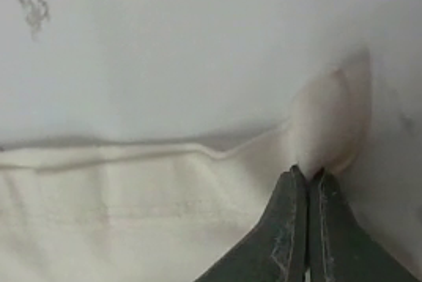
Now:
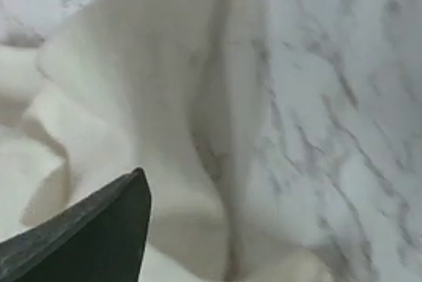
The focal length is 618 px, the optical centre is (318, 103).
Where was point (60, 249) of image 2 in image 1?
on the gripper
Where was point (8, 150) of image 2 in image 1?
out of view
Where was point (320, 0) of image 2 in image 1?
out of view
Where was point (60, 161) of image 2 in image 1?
out of view
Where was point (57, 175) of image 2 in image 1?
out of view
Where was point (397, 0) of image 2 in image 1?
out of view
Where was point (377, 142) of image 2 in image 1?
out of view
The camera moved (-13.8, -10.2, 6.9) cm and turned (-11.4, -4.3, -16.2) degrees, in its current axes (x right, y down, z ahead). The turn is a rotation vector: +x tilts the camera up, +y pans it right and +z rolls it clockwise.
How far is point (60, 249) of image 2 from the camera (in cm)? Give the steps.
In image 1: it moves with the camera, so can't triangulate
Depth ≈ 9.9 cm
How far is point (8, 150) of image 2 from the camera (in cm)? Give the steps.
In image 1: out of view, so can't triangulate
Depth ≈ 24.9 cm
